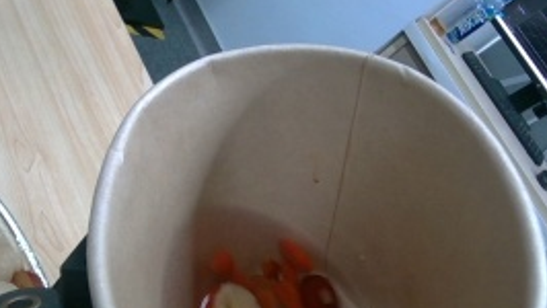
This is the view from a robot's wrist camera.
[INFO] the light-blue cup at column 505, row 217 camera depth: not in frame
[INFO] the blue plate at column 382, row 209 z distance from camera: can't see any blue plate
[INFO] camera-to-cup at column 313, row 148 distance: 4.7 inches
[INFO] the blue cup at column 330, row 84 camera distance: no blue cup in view
